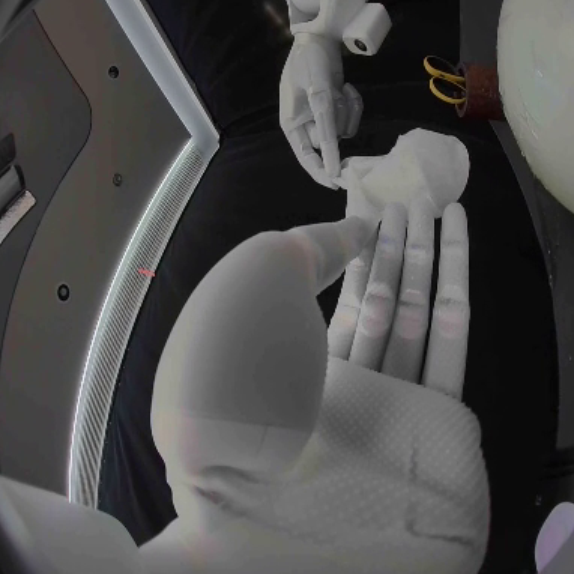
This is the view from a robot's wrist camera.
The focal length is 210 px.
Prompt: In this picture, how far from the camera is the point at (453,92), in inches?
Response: 8.8

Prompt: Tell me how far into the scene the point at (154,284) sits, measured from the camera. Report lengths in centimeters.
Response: 117.0

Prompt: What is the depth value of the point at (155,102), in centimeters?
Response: 97.5

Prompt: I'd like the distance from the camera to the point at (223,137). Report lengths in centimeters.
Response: 144.8

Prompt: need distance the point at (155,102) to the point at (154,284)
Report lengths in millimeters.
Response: 966

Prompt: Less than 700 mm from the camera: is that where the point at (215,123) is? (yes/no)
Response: no

